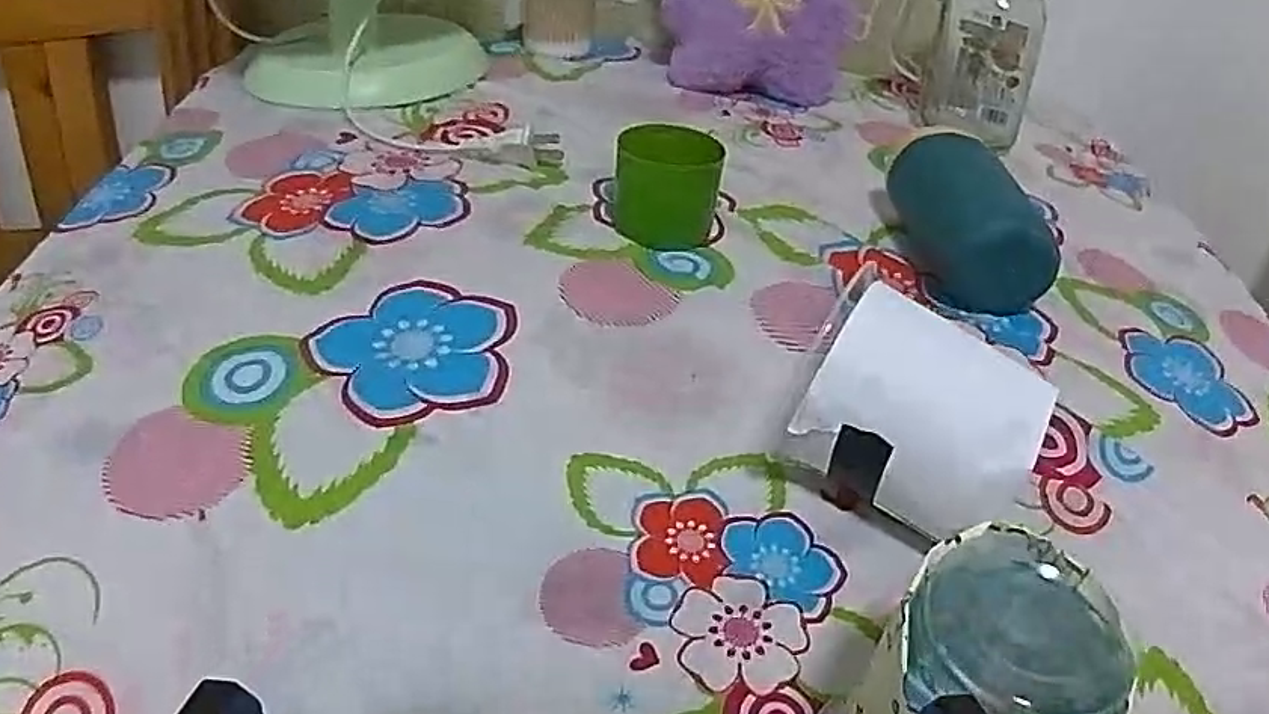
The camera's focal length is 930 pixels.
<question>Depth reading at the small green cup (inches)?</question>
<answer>16.5 inches or so.</answer>
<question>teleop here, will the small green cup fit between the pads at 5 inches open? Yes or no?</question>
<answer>yes</answer>
